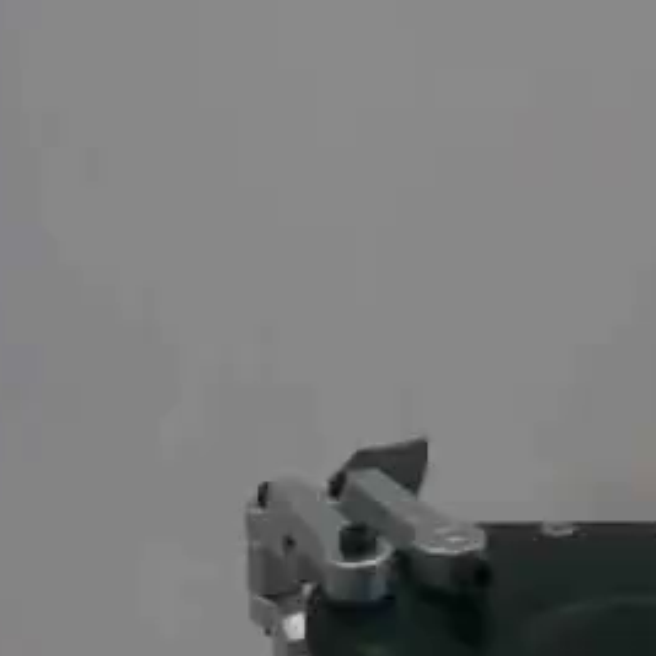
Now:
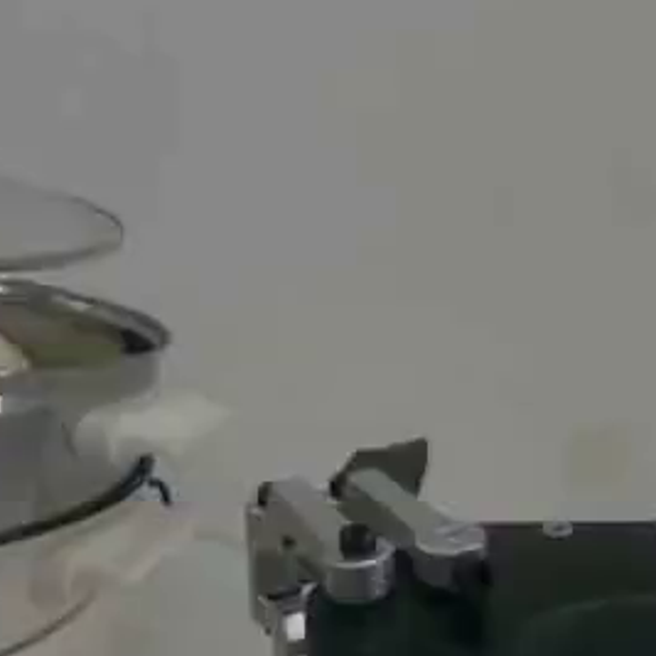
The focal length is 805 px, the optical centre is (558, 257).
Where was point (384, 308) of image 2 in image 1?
[120, 550]
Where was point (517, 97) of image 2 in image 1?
[288, 306]
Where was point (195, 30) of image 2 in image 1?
out of view
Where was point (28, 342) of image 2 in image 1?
out of view
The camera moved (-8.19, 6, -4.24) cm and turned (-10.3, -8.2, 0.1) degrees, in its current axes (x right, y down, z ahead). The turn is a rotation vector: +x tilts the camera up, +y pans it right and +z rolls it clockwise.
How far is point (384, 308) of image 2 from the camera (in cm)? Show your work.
In image 1: (120, 550)
Lens distortion: too large to triangulate
Estimated depth ≈ 69.1 cm
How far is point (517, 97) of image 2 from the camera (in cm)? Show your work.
In image 1: (288, 306)
Lens distortion: small
With the camera's turn undone = (288, 306) rotated by (10.3, 8.2, -0.1) degrees = (410, 162)
Shift in x = 410 - 517 = -107 px
Pixels from centre = 410 - 558 = -148 px
Depth = (focal length * move right - pixels from centre * move ahead) / shift = (805 * (-8.19) - (-148) * (-4.24)) / (-107) = (-6592.95 - 627.52) / (-107) = -7220.47 / (-107) = 67.5 cm
